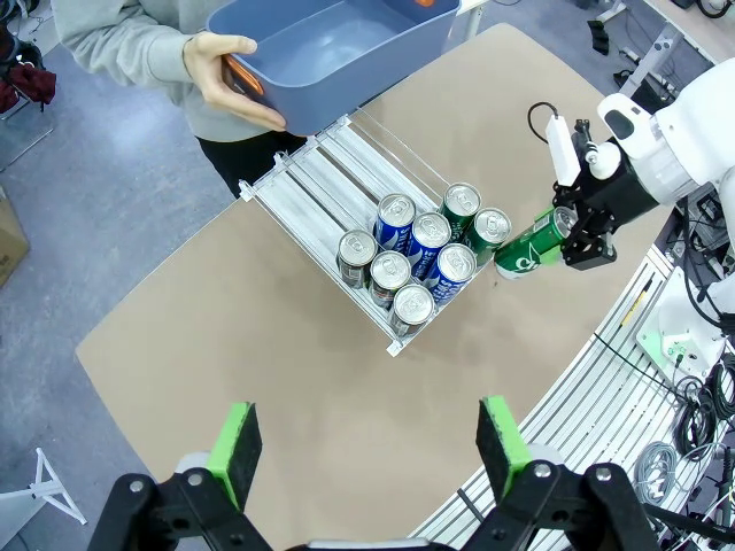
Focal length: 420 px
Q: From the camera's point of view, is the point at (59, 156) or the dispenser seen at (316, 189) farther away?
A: point at (59, 156)
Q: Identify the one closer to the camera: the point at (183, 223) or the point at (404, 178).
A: point at (404, 178)
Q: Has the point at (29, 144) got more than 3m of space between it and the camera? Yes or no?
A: No
